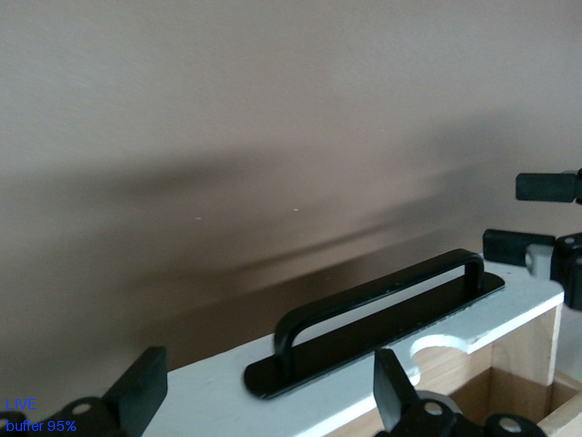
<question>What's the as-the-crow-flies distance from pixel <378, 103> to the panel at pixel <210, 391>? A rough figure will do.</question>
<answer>Approx. 0.31 m</answer>
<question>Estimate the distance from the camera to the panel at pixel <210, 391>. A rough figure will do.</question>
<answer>Approx. 0.20 m</answer>
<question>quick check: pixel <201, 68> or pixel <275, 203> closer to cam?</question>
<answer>Pixel <201, 68></answer>
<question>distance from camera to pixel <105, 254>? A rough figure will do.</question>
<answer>Approx. 0.28 m</answer>
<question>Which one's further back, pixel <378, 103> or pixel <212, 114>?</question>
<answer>Pixel <378, 103></answer>
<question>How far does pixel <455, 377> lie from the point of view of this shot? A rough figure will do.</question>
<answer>Approx. 0.33 m</answer>
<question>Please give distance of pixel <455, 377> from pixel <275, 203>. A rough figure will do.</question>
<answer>Approx. 0.24 m</answer>
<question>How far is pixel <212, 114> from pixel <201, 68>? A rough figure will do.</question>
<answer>Approx. 0.04 m</answer>
